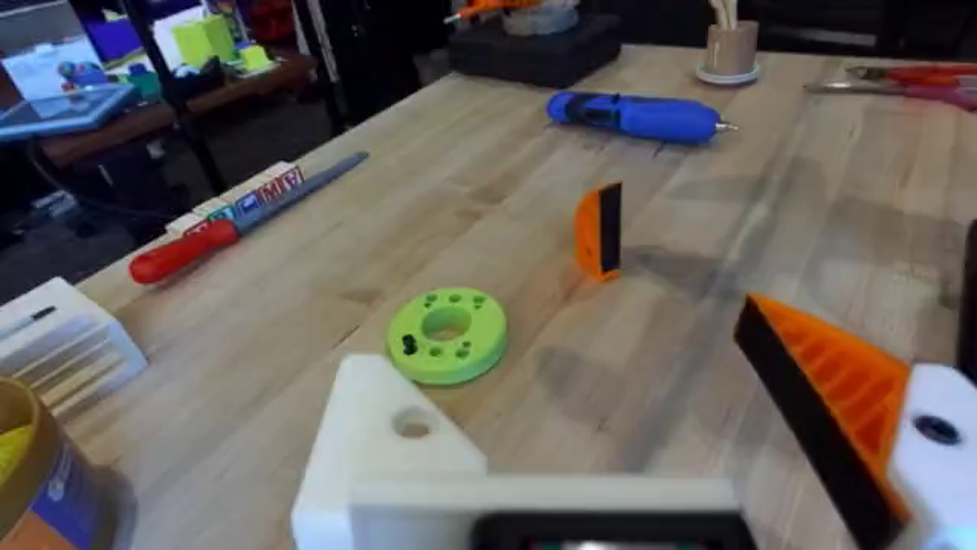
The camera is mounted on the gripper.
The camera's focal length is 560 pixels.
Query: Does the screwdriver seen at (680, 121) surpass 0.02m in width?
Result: yes
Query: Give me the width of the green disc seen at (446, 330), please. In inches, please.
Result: I'd put it at 3.4in.
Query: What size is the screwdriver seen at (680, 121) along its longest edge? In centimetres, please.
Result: Looks like 22.1cm.
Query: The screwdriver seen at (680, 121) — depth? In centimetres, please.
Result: The screwdriver seen at (680, 121) sits about 60.1cm away.
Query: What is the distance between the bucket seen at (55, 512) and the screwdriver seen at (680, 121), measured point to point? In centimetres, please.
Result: Roughly 60.6cm.
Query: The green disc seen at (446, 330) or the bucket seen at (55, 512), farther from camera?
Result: I think the green disc.
